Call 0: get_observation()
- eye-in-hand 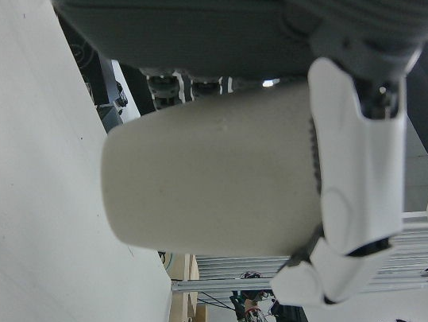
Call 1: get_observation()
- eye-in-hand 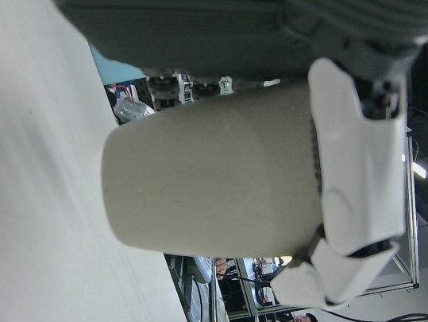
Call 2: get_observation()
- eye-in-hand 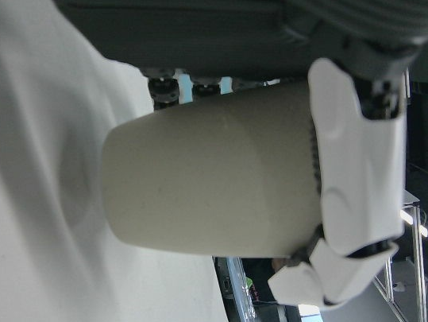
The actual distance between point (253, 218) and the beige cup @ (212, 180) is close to 1.7 centimeters.
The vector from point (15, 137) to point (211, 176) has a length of 6.5 centimeters.
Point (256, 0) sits 7.4 centimeters from the camera.
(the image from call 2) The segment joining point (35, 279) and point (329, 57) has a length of 10.5 centimeters.
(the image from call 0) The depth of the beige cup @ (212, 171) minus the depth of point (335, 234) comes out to 2.1 centimeters.
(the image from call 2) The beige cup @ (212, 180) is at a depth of 11.1 centimeters.
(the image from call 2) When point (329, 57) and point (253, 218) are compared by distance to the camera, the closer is point (329, 57).
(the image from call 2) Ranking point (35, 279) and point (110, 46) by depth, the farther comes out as point (35, 279).
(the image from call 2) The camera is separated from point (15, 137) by 11.7 centimeters.
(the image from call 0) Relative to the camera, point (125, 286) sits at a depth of 82.9 centimeters.
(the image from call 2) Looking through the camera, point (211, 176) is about 11.1 centimeters away.
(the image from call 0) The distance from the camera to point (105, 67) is 84.3 centimeters.
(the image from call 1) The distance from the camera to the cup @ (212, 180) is 10.9 centimeters.
